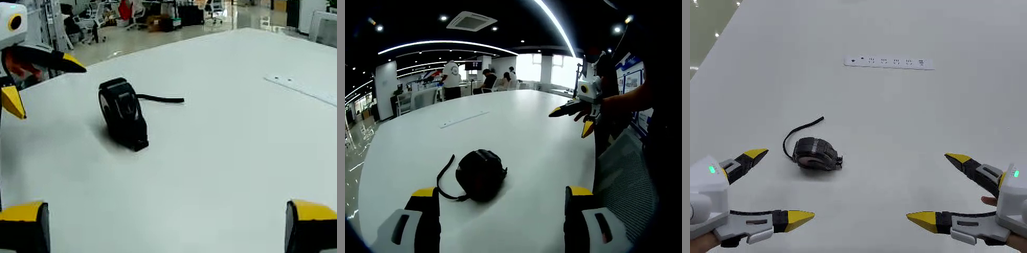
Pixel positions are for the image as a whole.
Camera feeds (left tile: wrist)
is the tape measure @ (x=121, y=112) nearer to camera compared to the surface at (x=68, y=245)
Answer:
No.
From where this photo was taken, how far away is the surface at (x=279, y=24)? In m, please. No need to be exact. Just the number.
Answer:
4.87
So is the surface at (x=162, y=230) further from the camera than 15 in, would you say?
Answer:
No.
